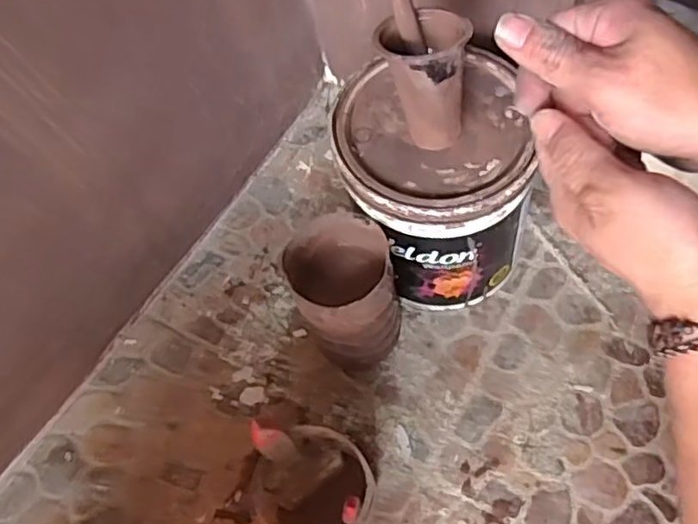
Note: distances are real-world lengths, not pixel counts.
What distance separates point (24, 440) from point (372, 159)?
0.425 m

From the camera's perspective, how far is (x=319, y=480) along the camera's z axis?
0.557 metres

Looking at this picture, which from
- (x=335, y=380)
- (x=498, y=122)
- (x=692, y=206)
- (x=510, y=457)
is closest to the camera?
(x=692, y=206)

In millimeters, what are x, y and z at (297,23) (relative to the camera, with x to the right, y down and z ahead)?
(-54, -268, 732)

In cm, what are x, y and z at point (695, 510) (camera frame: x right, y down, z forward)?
(13.8, 9.9, 24.4)

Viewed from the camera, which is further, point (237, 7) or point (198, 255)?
point (198, 255)

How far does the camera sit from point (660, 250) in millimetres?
245

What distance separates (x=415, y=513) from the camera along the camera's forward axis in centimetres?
58.7

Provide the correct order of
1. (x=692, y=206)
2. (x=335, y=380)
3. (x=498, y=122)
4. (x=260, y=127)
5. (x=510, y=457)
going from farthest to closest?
(x=260, y=127), (x=335, y=380), (x=510, y=457), (x=498, y=122), (x=692, y=206)

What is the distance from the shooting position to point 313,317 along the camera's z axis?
0.546 meters

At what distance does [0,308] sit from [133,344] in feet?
0.485

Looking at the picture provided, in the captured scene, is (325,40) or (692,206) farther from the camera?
(325,40)

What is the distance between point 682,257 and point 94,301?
0.564 m

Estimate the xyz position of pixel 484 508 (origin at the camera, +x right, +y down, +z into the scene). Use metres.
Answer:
(0.123, 0.219, 0.578)

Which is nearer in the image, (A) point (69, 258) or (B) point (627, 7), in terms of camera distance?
(B) point (627, 7)

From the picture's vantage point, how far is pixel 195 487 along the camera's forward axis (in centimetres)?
63.2

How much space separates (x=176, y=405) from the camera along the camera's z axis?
0.673m

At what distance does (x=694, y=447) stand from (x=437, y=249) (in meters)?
0.328

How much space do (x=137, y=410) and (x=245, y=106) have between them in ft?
1.053

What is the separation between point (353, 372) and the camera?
654 mm

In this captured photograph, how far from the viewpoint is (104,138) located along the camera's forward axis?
1.922 ft

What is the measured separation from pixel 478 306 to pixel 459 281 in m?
0.067

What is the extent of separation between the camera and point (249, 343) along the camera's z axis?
2.253 ft
